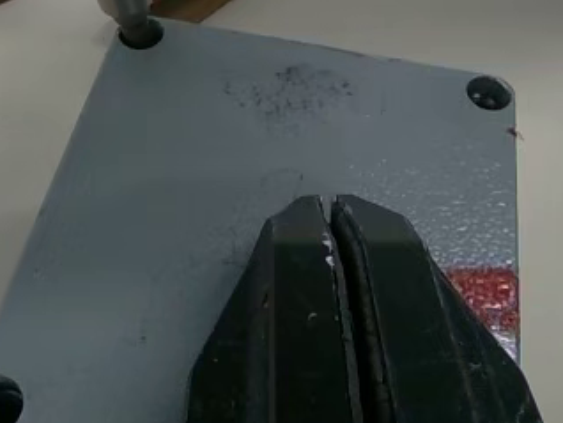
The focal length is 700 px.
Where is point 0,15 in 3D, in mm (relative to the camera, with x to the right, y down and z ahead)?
(-84, -59, 202)

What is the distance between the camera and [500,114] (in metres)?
0.117

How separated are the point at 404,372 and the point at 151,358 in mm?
39

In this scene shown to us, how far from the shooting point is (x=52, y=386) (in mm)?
89

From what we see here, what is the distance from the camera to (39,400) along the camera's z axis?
0.289 feet

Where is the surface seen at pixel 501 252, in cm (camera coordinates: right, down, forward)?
(3.2, 0.6, 10.3)

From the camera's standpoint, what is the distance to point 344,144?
0.110 m

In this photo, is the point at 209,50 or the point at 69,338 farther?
the point at 209,50

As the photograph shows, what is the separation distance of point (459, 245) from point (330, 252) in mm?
29

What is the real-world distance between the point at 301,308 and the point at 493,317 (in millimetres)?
35

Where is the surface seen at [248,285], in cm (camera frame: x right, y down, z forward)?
(-0.4, 0.9, 8.3)

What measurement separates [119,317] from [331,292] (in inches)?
1.37

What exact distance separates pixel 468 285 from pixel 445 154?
2.4 centimetres

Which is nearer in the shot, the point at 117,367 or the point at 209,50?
the point at 117,367

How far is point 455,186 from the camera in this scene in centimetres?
10.8

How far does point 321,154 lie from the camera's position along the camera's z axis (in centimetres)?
10.8

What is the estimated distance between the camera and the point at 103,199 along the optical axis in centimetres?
10.4

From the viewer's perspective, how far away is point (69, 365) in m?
0.090

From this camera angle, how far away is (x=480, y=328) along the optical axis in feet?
0.241

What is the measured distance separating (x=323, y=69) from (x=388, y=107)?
1.3 centimetres
